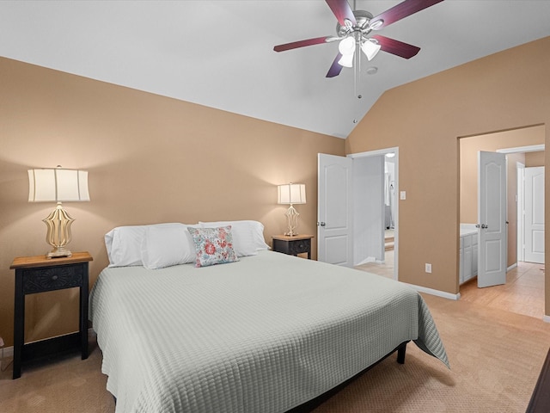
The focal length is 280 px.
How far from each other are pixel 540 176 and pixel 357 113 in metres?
3.99

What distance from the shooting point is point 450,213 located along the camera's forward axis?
363 cm

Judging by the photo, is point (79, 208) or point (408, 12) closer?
point (408, 12)

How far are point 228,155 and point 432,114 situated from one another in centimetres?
283

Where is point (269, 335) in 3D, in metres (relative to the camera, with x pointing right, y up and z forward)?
(-0.03, -0.59, 1.27)

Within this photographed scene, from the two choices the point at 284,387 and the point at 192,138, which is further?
the point at 192,138

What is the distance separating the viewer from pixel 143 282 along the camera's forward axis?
2.04 metres

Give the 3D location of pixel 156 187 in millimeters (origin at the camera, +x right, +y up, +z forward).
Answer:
(-1278, 209, 3023)

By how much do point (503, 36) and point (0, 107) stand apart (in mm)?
4822

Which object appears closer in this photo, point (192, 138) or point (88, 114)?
point (88, 114)

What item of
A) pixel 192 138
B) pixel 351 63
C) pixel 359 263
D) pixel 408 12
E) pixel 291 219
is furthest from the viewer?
pixel 359 263

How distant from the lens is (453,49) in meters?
3.27

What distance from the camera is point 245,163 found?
12.3ft

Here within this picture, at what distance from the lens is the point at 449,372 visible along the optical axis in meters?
2.08

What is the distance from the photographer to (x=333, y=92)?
3.98 metres

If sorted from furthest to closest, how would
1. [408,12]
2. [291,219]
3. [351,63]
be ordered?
[291,219]
[351,63]
[408,12]

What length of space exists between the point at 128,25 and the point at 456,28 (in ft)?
10.5

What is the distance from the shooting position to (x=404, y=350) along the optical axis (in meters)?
2.15

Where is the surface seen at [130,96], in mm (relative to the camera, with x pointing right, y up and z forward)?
(-1473, 1114, 2844)

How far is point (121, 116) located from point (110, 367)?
229 cm

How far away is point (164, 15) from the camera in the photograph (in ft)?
7.85

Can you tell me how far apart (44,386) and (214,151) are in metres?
2.59

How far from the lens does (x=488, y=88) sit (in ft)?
10.9
